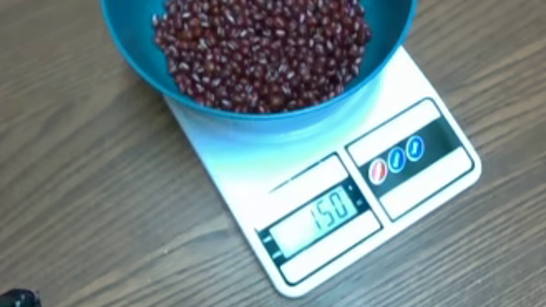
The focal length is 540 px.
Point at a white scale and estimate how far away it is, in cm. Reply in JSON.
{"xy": [327, 185], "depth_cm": 33.3}
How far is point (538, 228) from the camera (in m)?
0.350
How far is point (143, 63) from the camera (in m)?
0.291
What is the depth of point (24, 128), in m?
0.357
